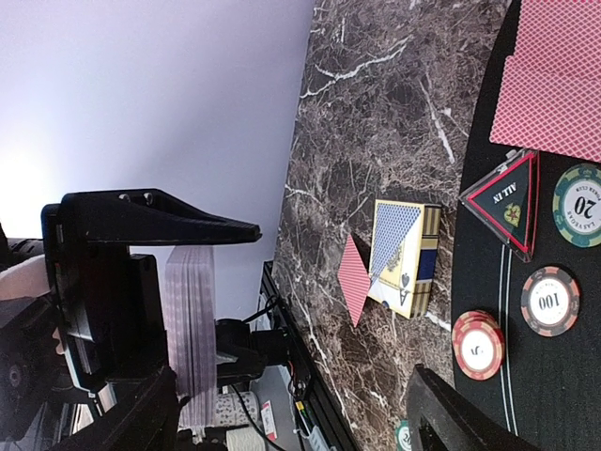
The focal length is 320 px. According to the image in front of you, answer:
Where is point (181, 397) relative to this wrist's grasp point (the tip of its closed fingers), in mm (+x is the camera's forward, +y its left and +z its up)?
(1, 38, -6)

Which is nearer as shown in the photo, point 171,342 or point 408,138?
point 171,342

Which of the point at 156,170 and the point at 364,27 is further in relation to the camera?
the point at 156,170

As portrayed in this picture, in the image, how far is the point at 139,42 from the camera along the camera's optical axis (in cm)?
44.9

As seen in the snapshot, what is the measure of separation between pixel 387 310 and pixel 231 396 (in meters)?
0.613

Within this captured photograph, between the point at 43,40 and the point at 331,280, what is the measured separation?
629 mm

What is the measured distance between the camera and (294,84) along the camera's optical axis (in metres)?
0.554

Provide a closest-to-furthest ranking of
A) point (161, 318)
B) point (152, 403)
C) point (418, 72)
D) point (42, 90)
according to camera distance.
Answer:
point (152, 403), point (161, 318), point (418, 72), point (42, 90)

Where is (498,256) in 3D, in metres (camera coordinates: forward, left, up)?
(0.177, -0.133, -0.019)

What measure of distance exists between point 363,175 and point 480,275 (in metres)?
0.179

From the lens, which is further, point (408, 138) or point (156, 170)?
point (156, 170)

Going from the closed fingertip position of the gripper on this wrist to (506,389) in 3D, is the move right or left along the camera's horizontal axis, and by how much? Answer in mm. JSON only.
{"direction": "right", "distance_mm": 138}

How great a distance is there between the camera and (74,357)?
0.130 m

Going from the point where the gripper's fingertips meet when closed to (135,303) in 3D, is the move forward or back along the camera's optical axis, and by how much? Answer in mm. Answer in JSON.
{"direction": "forward", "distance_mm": 73}

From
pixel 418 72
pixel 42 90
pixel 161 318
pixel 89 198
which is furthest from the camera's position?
pixel 42 90

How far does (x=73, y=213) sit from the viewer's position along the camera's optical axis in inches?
4.64

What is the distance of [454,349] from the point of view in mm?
190

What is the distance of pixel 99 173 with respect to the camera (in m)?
0.516

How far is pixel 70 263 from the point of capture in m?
0.120

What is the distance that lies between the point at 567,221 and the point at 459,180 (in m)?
0.096

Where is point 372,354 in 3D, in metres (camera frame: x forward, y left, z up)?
(0.310, -0.084, -0.134)

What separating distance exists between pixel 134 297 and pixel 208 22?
0.500 metres

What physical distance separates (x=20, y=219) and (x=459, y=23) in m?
0.760

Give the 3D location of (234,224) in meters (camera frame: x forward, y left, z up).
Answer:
(0.139, 0.025, 0.001)

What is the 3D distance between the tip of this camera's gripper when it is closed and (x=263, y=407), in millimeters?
709

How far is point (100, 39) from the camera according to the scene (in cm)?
42.4

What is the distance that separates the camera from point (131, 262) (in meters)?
0.165
